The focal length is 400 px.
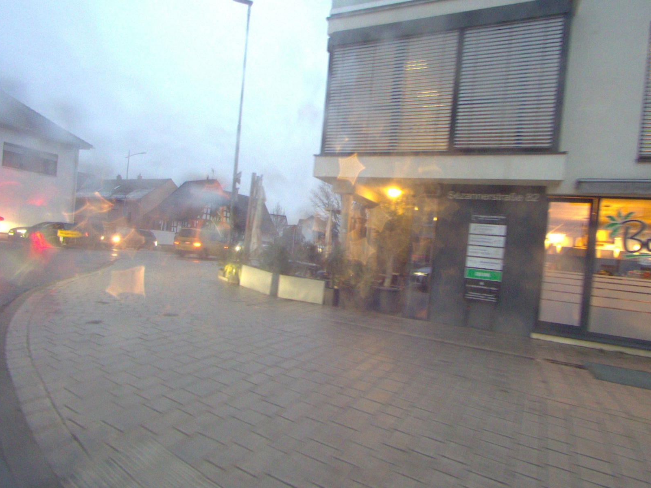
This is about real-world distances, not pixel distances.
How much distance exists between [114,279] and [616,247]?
10.4 meters

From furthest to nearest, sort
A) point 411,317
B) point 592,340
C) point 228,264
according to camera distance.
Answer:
1. point 228,264
2. point 411,317
3. point 592,340

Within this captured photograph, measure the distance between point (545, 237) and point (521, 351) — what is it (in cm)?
225

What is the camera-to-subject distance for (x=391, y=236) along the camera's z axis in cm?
970

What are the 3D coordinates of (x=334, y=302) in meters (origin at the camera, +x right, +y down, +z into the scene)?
(0.22, 1.36, 9.57)

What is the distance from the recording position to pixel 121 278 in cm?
921

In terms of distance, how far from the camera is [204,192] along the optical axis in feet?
164

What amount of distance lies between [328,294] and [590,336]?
5358mm

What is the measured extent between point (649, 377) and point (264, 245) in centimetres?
899

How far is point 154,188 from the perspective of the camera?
57806mm

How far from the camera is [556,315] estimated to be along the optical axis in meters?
8.01

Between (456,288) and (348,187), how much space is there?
3.35 m

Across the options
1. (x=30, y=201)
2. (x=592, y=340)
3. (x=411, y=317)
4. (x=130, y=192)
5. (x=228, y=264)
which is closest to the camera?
(x=592, y=340)

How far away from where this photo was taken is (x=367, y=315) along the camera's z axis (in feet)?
29.7

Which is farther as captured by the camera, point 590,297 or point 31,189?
point 31,189

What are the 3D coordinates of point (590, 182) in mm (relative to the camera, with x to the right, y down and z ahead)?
(4853, -1085, 7533)

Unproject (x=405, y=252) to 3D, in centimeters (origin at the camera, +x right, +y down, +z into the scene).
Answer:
(207, 22, 1045)

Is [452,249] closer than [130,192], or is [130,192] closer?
[452,249]

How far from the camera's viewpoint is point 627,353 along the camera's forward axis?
736cm

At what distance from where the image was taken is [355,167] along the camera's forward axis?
29.4ft

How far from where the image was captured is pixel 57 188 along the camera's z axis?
104ft

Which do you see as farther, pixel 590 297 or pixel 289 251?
pixel 289 251

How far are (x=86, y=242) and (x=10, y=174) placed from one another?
39.2ft
